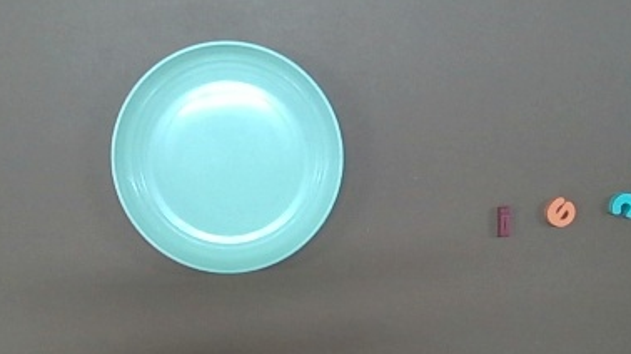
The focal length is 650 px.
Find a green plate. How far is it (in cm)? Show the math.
Location: (227, 157)
Edges: (111, 157), (343, 157)
Size in pixels = 343 - 111 = 232 px
True size ~ 19.8 cm
Distance = focal length * true size / size in pixels = 650 * 19.8 / 232 = 55.5 cm
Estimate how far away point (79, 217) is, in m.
0.582
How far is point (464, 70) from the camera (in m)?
0.567
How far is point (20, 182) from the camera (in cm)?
57.6
